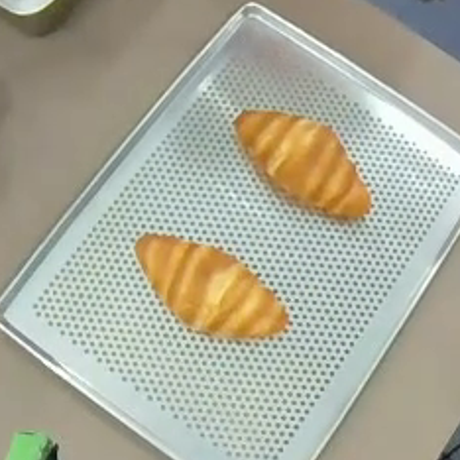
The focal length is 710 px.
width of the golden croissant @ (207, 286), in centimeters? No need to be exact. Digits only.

7

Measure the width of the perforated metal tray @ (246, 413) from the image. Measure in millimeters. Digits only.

307

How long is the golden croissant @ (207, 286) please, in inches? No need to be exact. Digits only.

5

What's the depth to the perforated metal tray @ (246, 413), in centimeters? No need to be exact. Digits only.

61

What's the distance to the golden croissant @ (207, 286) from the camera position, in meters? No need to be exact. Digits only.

0.59

